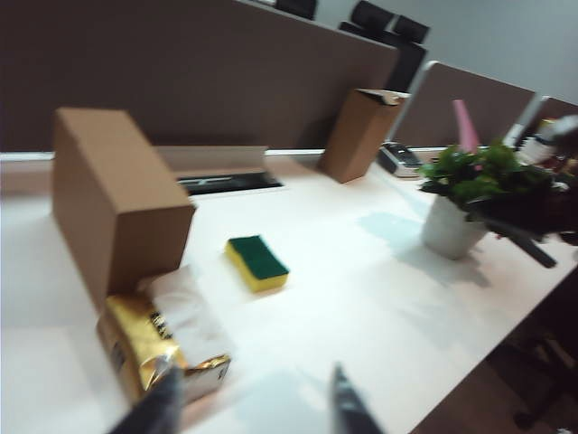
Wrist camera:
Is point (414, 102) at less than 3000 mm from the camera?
yep
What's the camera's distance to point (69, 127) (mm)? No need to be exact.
522 mm
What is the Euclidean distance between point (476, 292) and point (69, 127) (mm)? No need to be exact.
854 mm
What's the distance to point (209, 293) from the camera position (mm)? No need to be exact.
623 mm
